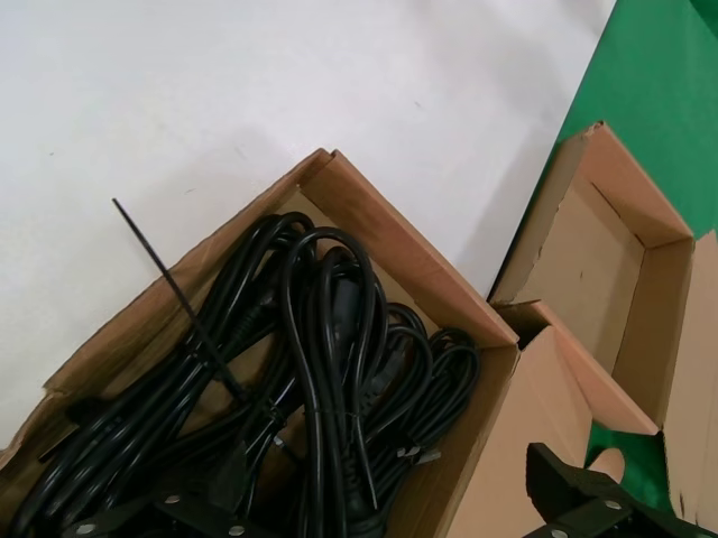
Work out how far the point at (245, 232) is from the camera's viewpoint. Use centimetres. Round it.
25 centimetres.

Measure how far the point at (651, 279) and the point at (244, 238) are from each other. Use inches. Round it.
18 inches.

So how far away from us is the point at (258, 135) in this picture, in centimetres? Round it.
29 centimetres.

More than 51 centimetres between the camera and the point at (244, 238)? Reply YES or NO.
NO.

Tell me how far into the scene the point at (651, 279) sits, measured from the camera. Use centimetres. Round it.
49 centimetres.

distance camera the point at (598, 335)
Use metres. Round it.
0.45 metres.

